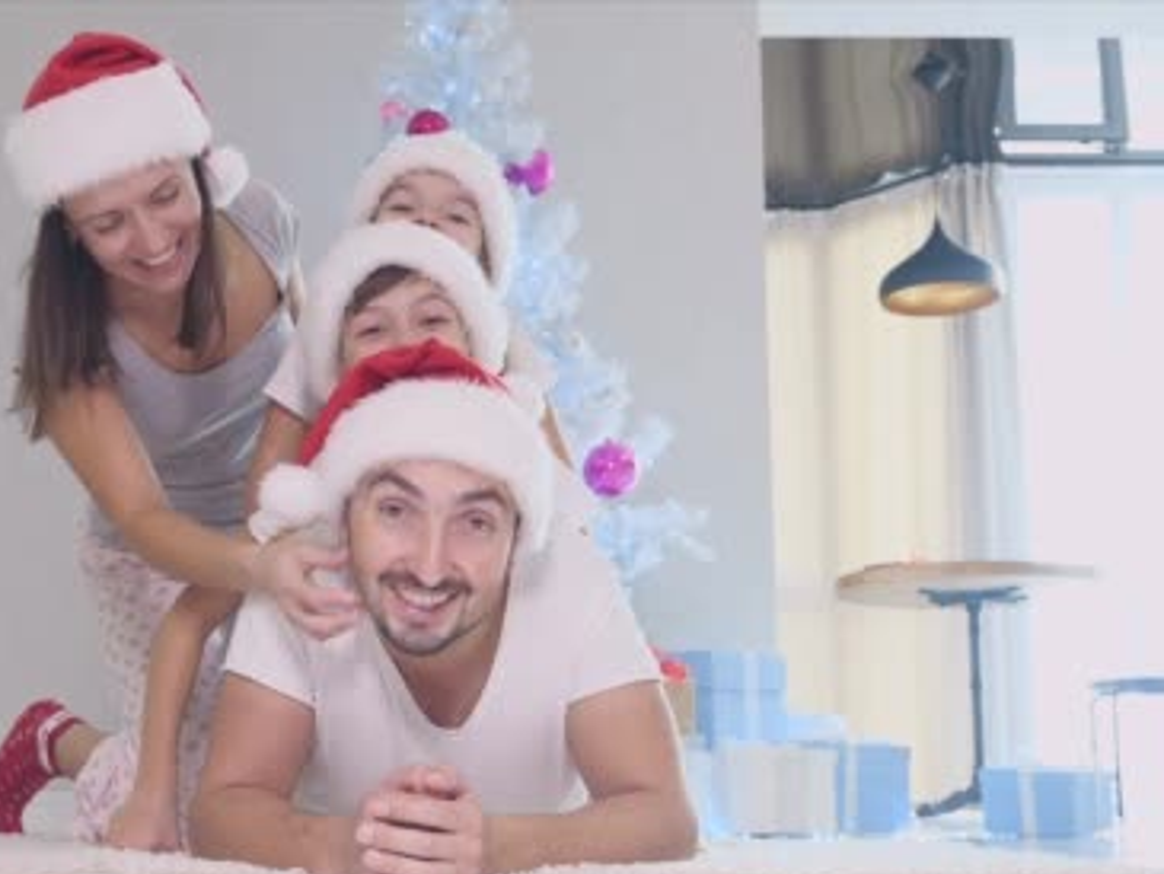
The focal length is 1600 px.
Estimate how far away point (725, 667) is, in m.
3.50
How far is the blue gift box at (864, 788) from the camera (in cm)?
353.9
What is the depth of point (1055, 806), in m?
3.26
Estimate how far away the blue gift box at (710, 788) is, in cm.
337.3
